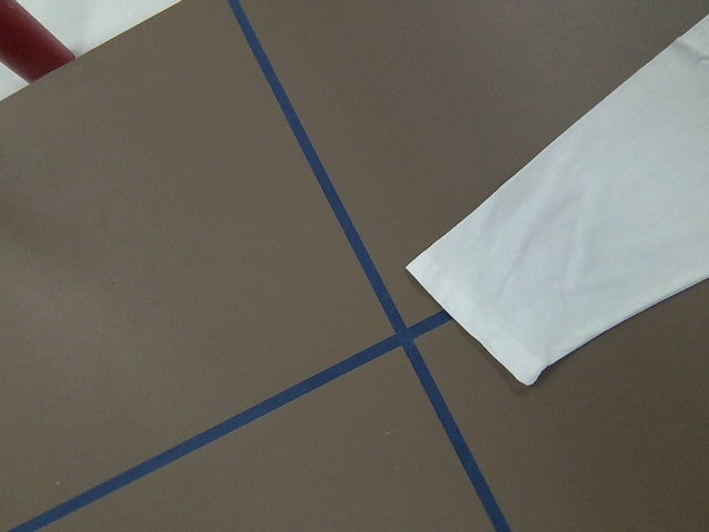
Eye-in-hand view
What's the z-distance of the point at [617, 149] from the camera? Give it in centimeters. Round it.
42

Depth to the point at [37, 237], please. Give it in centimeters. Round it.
48

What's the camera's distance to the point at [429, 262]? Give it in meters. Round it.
0.42

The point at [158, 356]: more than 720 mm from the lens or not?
no

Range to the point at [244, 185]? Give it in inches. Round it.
18

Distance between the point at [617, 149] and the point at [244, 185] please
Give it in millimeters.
318

